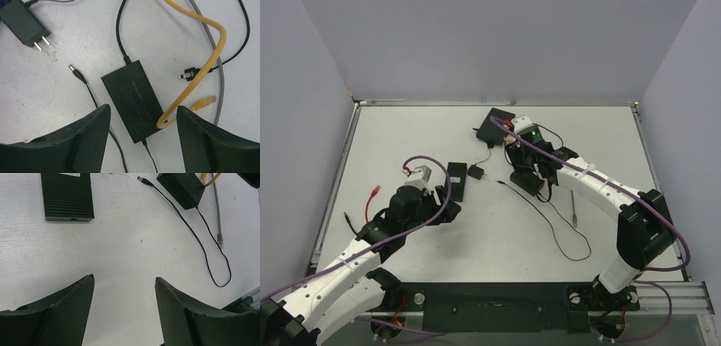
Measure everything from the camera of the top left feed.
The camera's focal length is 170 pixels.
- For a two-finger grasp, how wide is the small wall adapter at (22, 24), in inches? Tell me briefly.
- The small wall adapter at (22, 24) is roughly 1.3 in across.
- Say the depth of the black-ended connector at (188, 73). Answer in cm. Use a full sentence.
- The black-ended connector at (188, 73) is at a depth of 27.3 cm.
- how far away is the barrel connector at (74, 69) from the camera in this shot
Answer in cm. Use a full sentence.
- The z-distance from the camera to the barrel connector at (74, 69) is 25.2 cm.
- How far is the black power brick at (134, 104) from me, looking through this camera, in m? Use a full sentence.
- The depth of the black power brick at (134, 104) is 0.240 m.
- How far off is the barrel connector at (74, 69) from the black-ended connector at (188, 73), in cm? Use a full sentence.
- The Euclidean distance from the black-ended connector at (188, 73) to the barrel connector at (74, 69) measures 17.2 cm.
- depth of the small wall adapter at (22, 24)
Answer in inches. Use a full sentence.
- Along the camera's viewing axis, the small wall adapter at (22, 24) is 8.5 in out.
